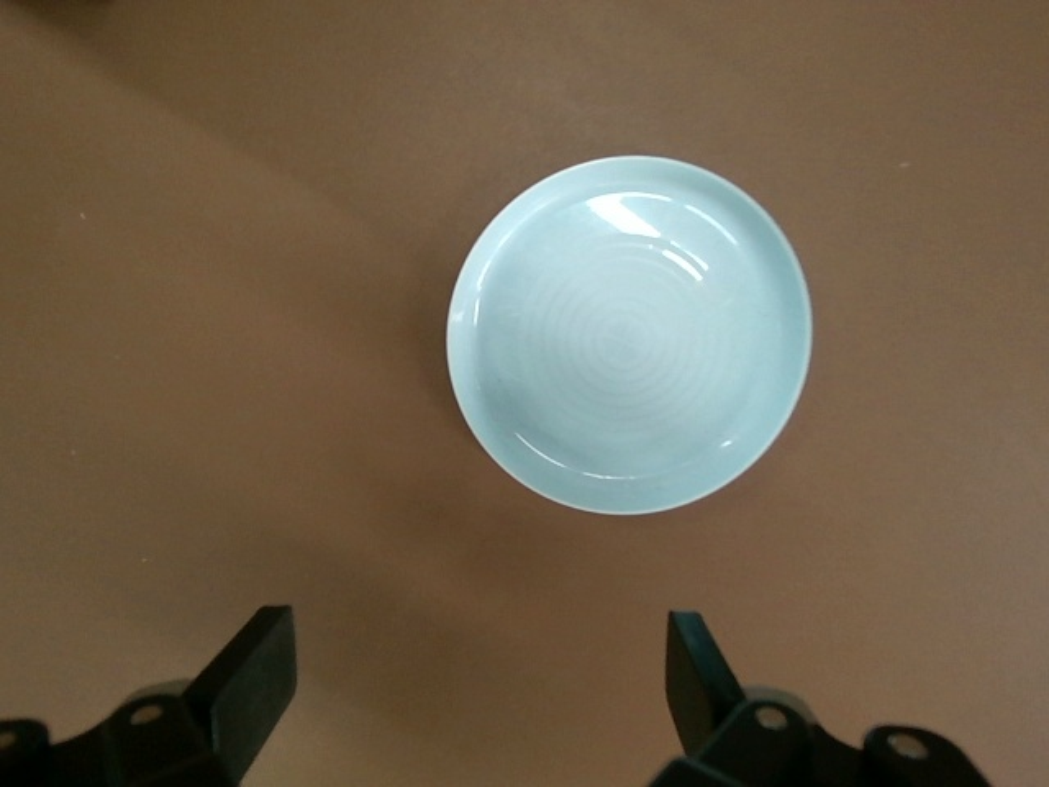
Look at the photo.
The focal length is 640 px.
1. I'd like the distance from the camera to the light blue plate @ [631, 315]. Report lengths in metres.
Depth: 0.331 m.
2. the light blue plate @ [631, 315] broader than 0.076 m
yes
